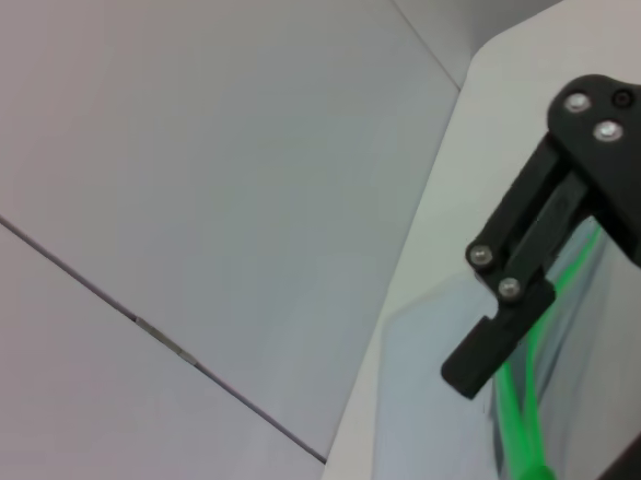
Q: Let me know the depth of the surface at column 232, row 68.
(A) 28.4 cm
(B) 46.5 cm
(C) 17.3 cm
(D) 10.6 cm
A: B
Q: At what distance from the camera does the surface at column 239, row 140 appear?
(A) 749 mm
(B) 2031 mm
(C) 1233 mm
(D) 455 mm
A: D
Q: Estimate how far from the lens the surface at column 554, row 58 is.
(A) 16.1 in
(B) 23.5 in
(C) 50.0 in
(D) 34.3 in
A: B
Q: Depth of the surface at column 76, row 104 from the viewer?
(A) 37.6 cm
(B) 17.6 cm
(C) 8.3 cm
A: A
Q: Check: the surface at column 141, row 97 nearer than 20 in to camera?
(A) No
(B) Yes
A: B
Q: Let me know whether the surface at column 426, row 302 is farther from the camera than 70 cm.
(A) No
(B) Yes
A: A
